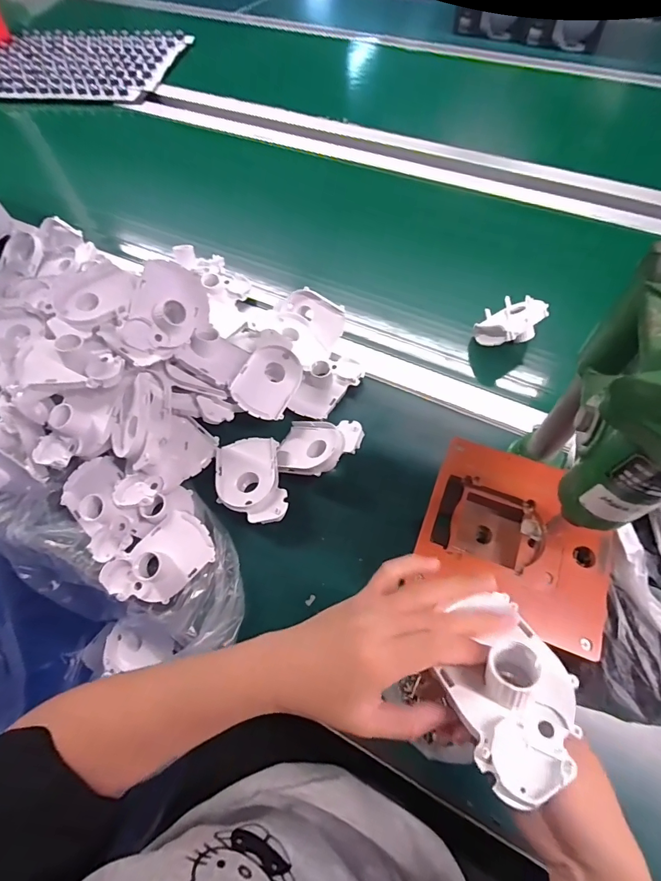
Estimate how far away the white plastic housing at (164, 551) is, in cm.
40.5
